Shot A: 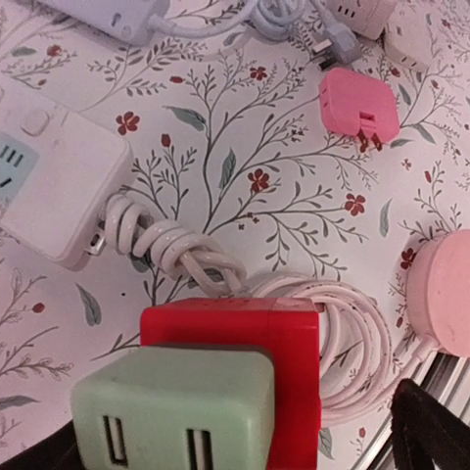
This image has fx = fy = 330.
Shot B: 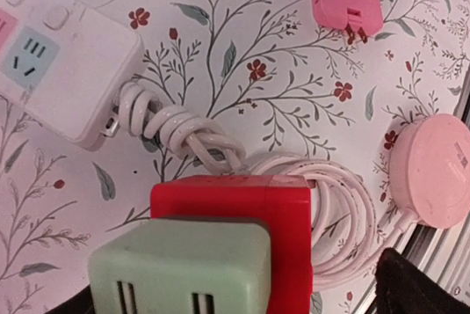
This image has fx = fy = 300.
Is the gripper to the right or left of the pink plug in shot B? left
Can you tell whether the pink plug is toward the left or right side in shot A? right
